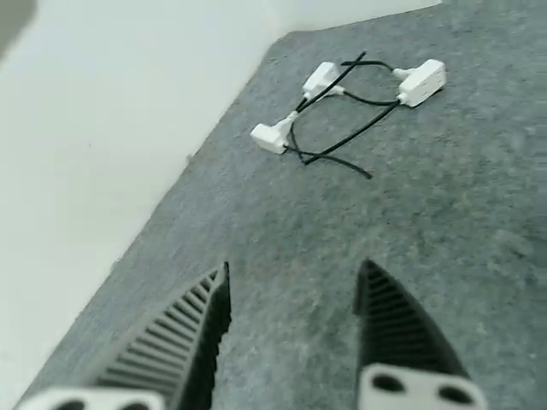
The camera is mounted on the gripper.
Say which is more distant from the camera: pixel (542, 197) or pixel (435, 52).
pixel (435, 52)
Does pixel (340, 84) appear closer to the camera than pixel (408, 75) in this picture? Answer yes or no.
no
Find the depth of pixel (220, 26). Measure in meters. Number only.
0.599
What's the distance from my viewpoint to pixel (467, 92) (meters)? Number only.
0.402
